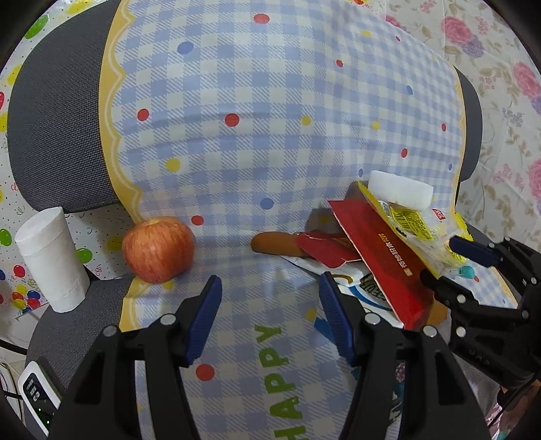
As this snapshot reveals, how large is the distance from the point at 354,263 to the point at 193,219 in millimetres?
183

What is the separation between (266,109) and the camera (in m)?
0.170

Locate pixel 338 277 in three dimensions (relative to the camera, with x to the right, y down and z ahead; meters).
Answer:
(0.057, 0.040, 0.164)

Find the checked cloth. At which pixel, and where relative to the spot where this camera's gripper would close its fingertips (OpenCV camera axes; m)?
(271, 141), offset (0.001, -0.118, 0.059)

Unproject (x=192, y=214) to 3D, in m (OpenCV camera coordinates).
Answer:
(-0.090, -0.017, 0.230)

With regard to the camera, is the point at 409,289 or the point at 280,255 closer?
the point at 409,289

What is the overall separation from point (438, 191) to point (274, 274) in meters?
0.359

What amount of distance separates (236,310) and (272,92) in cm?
20.6

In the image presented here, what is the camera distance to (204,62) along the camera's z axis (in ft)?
0.444

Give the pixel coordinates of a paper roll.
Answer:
[51, 260]

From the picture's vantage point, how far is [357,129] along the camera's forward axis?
0.215 m

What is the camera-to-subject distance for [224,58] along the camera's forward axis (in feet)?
0.452

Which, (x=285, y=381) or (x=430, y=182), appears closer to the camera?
(x=285, y=381)

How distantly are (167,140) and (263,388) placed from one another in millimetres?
225

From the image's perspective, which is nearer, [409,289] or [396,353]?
[396,353]

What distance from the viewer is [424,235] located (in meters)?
0.192

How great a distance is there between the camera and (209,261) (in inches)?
9.66

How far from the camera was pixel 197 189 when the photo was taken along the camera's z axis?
20.7 centimetres

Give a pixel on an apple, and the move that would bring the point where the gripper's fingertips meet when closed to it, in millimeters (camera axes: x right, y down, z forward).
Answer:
(158, 249), offset (-106, -15, 48)

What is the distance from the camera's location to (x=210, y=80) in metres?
0.145
